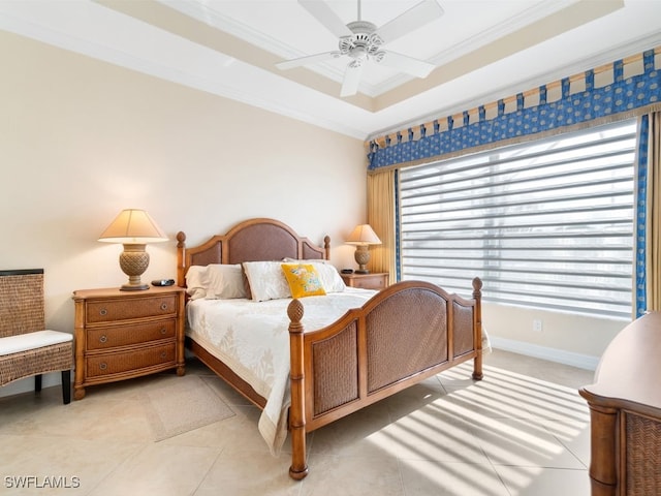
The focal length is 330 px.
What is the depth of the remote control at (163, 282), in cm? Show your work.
Edge pixels: (151, 283), (174, 282)
Physical size across the line of sight ~ 21.6 cm
Size in the image = sqrt((174 - 151)**2 + (283 - 282)**2) = 23 px
Depth = focal length * physical size / size in the image = 330 * 21.6 / 23 = 309.9 cm
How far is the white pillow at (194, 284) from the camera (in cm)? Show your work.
Edge pixels: (196, 265), (194, 299)
Physical size across the line of sight ~ 32.5 cm
Size in the image = sqrt((196 - 194)**2 + (299 - 265)**2) = 34 px
Depth = focal length * physical size / size in the image = 330 * 32.5 / 34 = 315.4 cm
